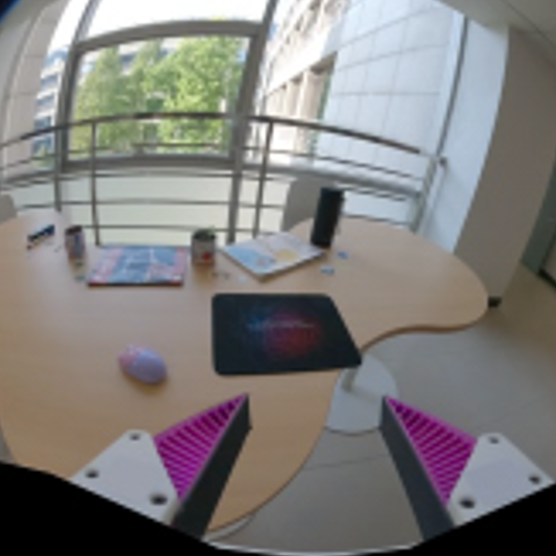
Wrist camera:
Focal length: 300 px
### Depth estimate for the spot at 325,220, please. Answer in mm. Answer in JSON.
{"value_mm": 985}

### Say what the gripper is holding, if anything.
nothing

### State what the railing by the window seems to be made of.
metal

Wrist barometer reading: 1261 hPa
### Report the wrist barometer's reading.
1261 hPa

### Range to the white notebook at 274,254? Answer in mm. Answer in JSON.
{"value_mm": 916}

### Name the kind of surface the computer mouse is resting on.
a table

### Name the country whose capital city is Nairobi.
Kenya

